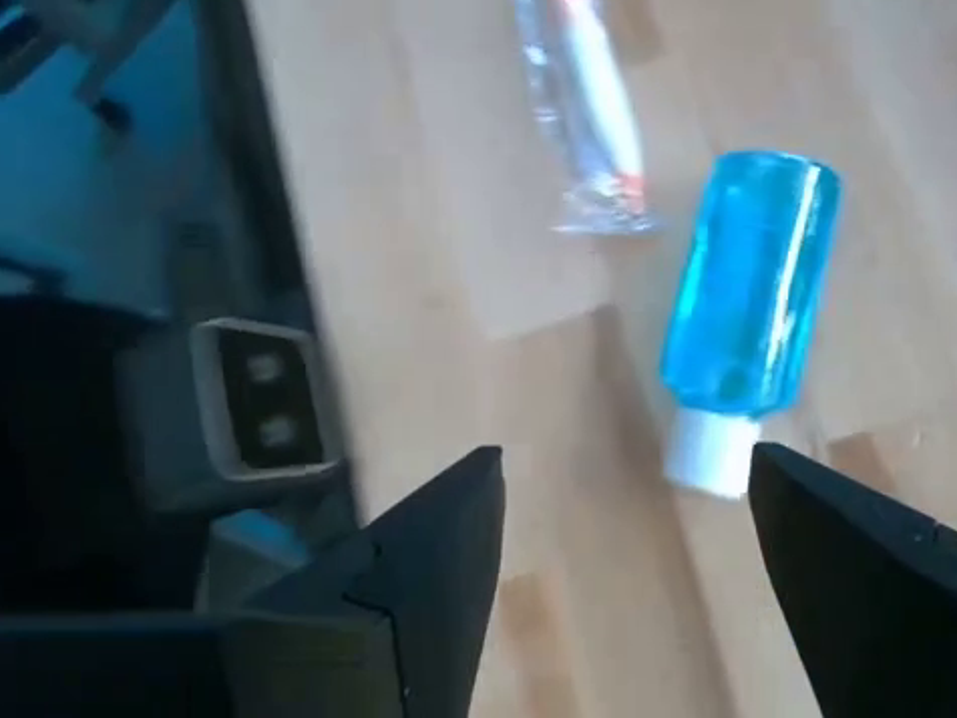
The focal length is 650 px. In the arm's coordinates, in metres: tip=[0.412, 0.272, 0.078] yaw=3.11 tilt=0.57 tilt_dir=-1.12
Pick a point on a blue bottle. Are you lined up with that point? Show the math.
Blue bottle: pixel (744, 312)
Going straight down, the gripper lands at: (681, 457)
Offset right in the picture ≈ 0.016 m
Offset up in the picture ≈ 0.037 m
Picture right, in the arm's axes = (cos(yaw), sin(yaw)) = (cos(3.11), sin(3.11)) = (-1.000, 0.032)
Picture up, in the arm's axes = (-sin(yaw), cos(yaw)) = (-0.032, -1.000)
Move = offset right × picture right + offset up × picture up = 0.016 × (-1.000, 0.032) + 0.037 × (-0.032, -1.000) = (-0.017, -0.036) m
Target = tip + move = (0.412, 0.272) + (-0.017, -0.036) = (0.395, 0.236) m
Length of the move = √((-0.017)² + (-0.036)²) = 0.040 m
Lined up (within 0.02 m)? 0.040 ≥ 0.02, so no
